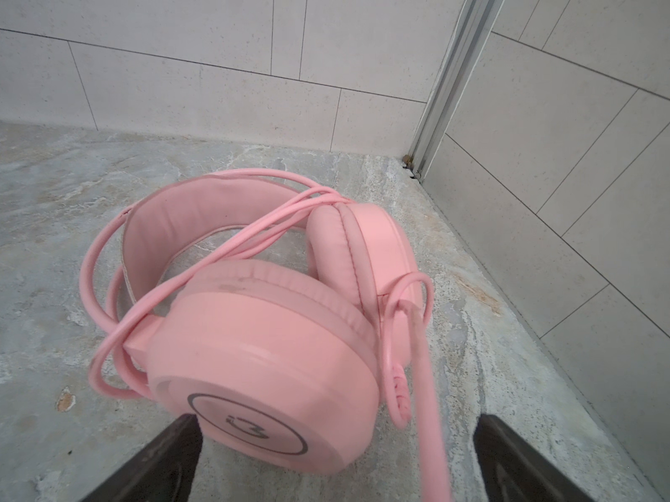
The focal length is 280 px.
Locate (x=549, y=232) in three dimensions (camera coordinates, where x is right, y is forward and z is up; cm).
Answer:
(23.5, 31.1, 1.7)

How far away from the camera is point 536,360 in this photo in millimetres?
234

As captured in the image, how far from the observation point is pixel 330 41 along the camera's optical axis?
0.38m

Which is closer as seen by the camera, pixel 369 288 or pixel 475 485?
pixel 369 288

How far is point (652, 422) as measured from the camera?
0.748 ft

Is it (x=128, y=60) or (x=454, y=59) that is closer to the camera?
(x=128, y=60)

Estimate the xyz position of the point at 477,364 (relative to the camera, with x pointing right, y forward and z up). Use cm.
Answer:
(11.3, 21.8, -8.5)

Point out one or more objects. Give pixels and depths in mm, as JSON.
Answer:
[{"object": "pink headphones", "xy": [274, 325], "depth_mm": 92}]

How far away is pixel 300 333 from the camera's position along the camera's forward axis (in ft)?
0.30

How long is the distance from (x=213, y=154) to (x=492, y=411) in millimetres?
371

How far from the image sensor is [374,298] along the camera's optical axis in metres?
0.12

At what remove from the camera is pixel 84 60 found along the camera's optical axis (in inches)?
12.91

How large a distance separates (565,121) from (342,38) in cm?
27.4

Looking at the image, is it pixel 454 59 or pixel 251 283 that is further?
pixel 454 59

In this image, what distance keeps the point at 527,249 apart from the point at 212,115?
1.419 ft

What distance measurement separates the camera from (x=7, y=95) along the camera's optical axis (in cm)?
32.7

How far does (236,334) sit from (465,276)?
0.26m

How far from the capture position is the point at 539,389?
215 millimetres
